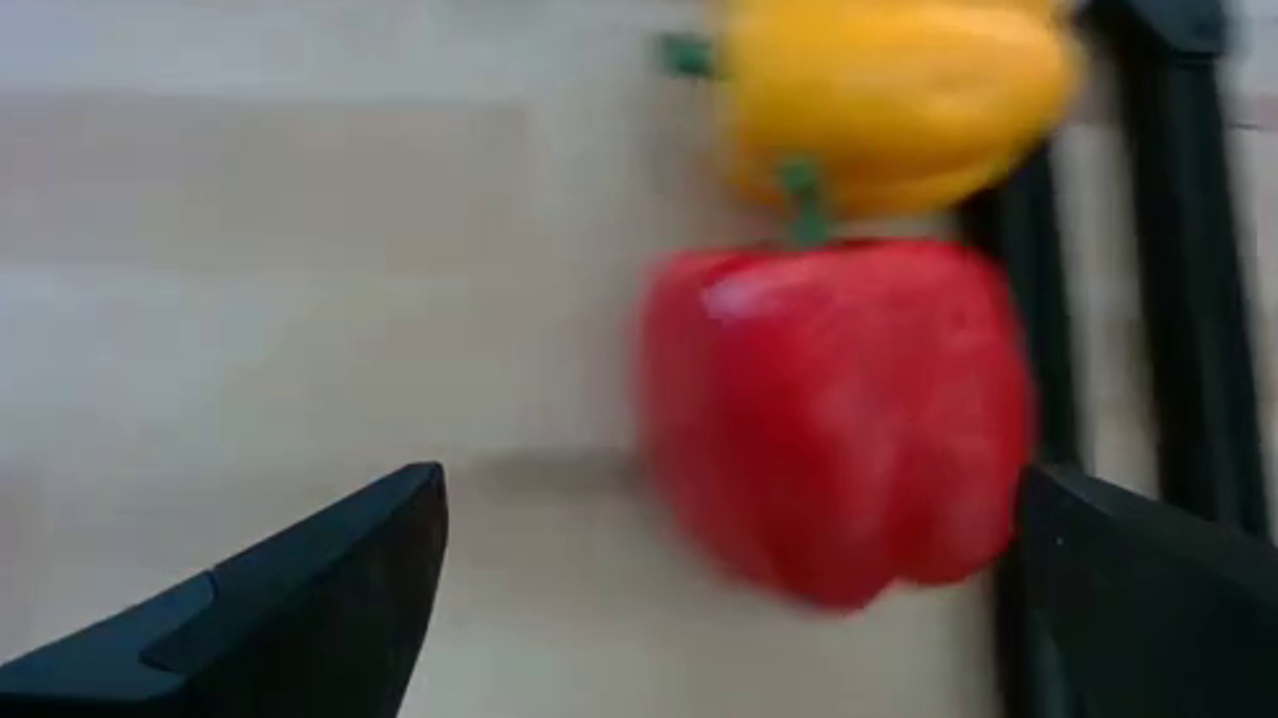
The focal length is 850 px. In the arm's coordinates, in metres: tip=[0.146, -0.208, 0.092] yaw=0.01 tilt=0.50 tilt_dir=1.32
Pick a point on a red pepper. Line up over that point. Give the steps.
Red pepper: at (833, 410)
Where the gripper would land: (669, 497)
Error right in the image ≈ 0.024 m
Error up in the image ≈ 0.017 m
Image right, in the arm's axes = (cos(yaw), sin(yaw)) = (cos(0.01), sin(0.01)) = (1.000, 0.010)
Image up, in the arm's axes = (-sin(yaw), cos(yaw)) = (-0.010, 1.000)
Move = error right × image right + error up × image up = 0.024 × (1.000, 0.010) + 0.017 × (-0.010, 1.000) = (0.024, 0.017) m
Goal = tip + move = (0.146, -0.208) + (0.024, 0.017) = (0.170, -0.191) m
Distance to move = √(0.024² + 0.017²) = 0.029 m
Lined up before the move (within 0.02 m)? 0.029 ≥ 0.02, so no
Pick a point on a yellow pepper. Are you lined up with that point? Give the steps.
Yellow pepper: at (887, 47)
Where the gripper would land: (669, 497)
Error right in the image ≈ 0.037 m
Error up in the image ≈ 0.089 m
Image right, in the arm's axes = (cos(yaw), sin(yaw)) = (cos(0.01), sin(0.01)) = (1.000, 0.010)
Image up, in the arm's axes = (-sin(yaw), cos(yaw)) = (-0.010, 1.000)
Move = error right × image right + error up × image up = 0.037 × (1.000, 0.010) + 0.089 × (-0.010, 1.000) = (0.036, 0.089) m
Goal = tip + move = (0.146, -0.208) + (0.036, 0.089) = (0.182, -0.119) m
Distance to move = √(0.036² + 0.089²) = 0.096 m
Lined up (within 0.02 m)? 0.096 ≥ 0.02, so no
